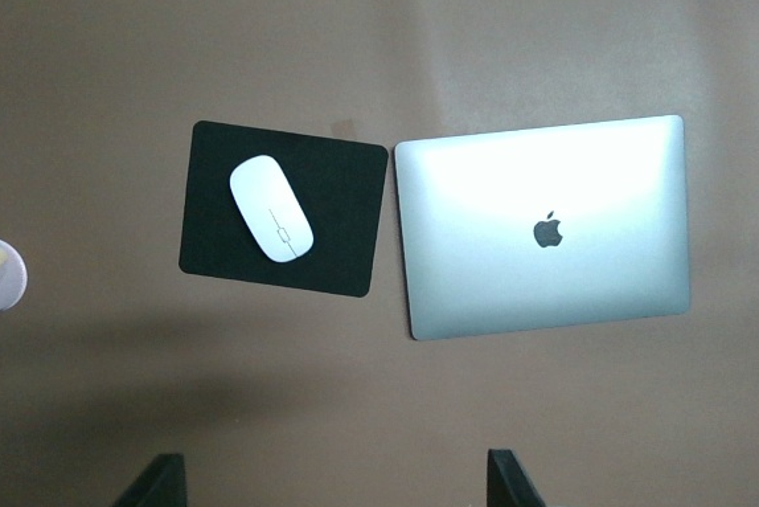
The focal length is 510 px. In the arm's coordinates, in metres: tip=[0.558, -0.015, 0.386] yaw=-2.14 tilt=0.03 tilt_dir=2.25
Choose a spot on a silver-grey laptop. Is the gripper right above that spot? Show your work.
Silver-grey laptop: at (550, 227)
Where the gripper would land: (366, 283)
Gap right in the image ≈ 0.196 m
Gap up in the image ≈ 0.057 m
Image right, in the arm's axes = (cos(yaw), sin(yaw)) = (cos(-2.14), sin(-2.14)) = (-0.539, -0.842)
Image up, in the arm's axes = (-sin(yaw), cos(yaw)) = (0.842, -0.539)
Move = gap right × image right + gap up × image up = 0.196 × (-0.539, -0.842) + 0.057 × (0.842, -0.539) = (-0.058, -0.196) m
Goal = tip + move = (0.558, -0.015) + (-0.058, -0.196) = (0.500, -0.211) m
Distance to move = √((-0.058)² + (-0.196)²) = 0.204 m
Lined up (within 0.02 m)? 0.204 ≥ 0.02, so no
